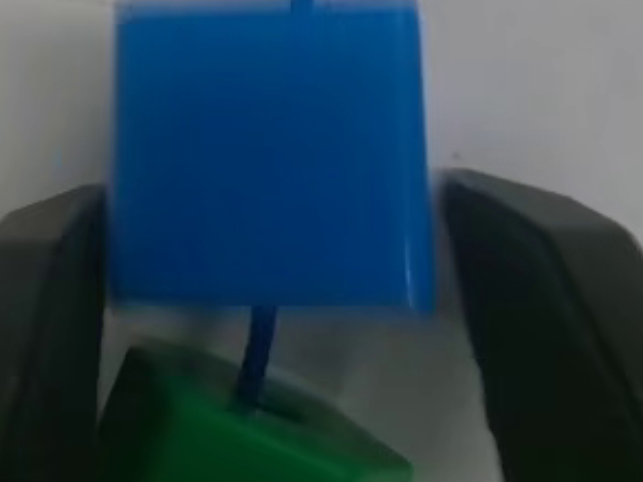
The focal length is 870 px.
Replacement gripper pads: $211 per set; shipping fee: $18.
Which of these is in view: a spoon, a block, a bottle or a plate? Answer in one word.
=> Block
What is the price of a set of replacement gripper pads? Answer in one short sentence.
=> A set of replacement gripper pads costs $211.
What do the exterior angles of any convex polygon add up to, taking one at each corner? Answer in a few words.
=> 360 degrees
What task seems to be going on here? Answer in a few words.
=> Threading blocks onto a lace
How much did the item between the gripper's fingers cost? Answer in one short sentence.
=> I can't tell its cost from the photo.
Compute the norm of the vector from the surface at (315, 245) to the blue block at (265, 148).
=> My estimate is 1.1 centimeters.
